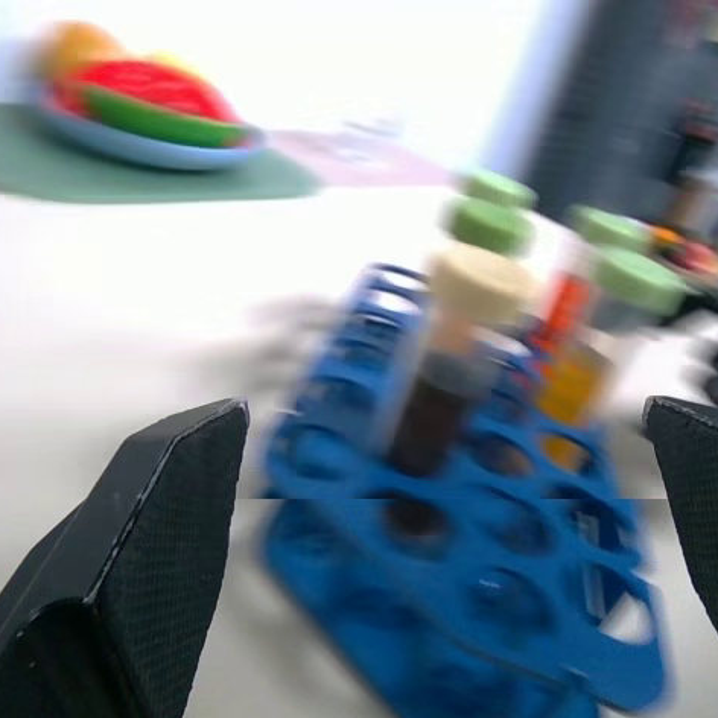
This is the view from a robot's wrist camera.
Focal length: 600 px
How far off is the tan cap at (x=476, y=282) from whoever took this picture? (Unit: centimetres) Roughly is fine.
18 cm
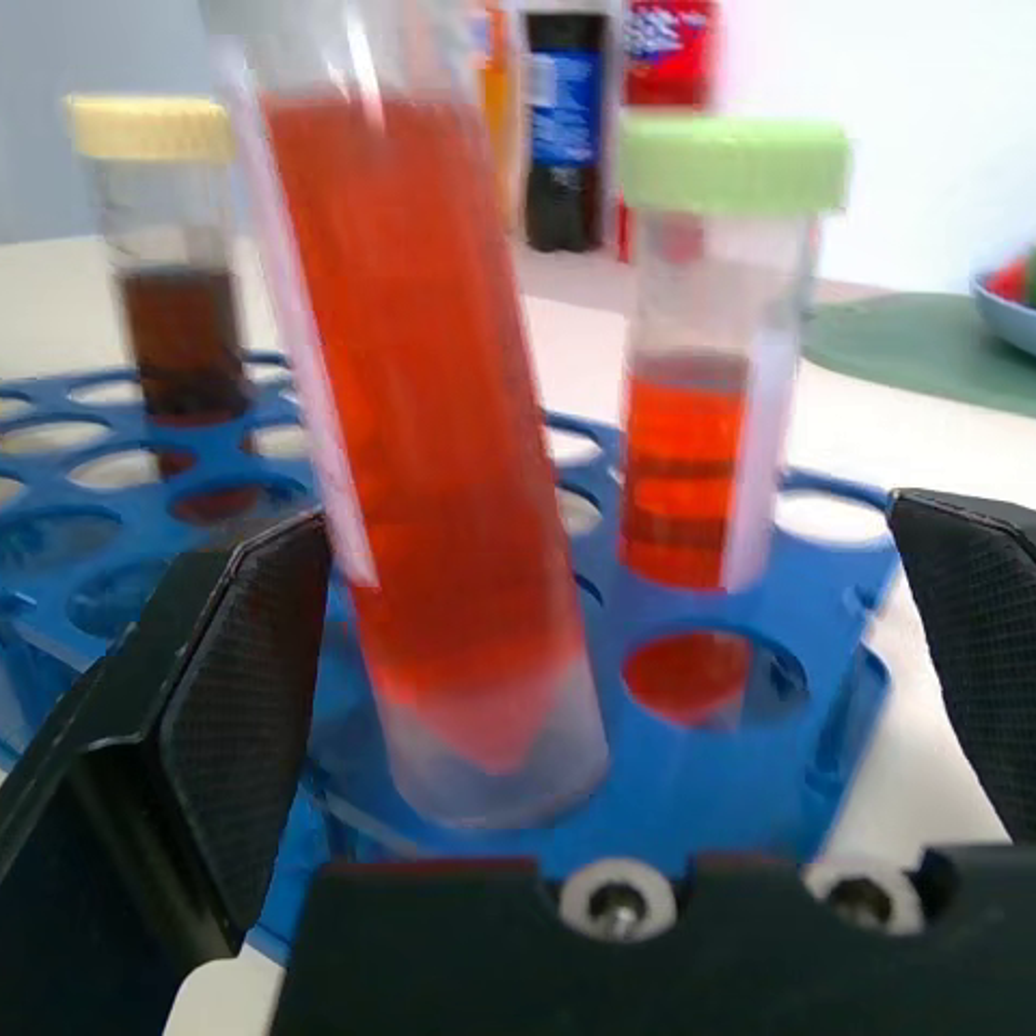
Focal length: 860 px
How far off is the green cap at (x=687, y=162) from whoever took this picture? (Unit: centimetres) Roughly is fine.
12 cm
